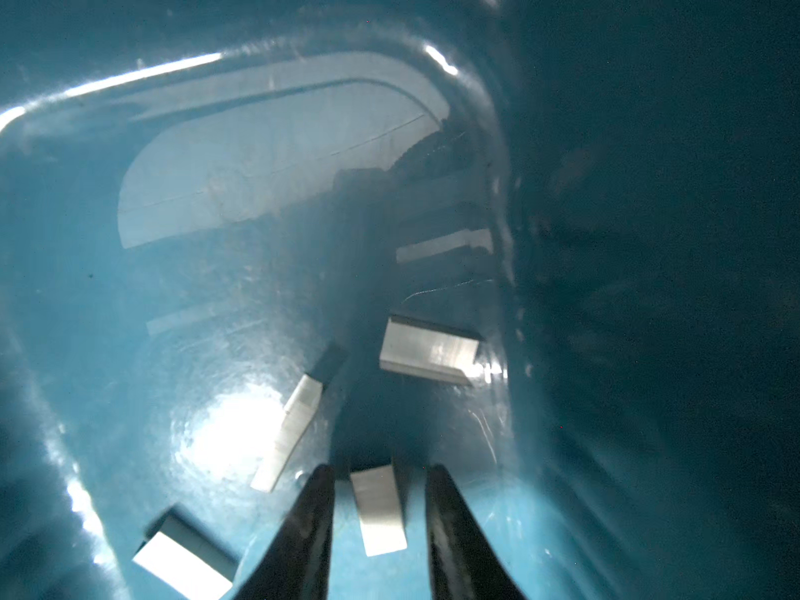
Measured along the approach axis, the fingertips are short of the glossy teal tray at (74, 311) by 1.5 cm.
To bring the tool in line with the glossy teal tray at (74, 311), nudge it left.
In the wrist view, the vertical jog that puts the tool tip in line with the glossy teal tray at (74, 311) is 4.4 cm up.
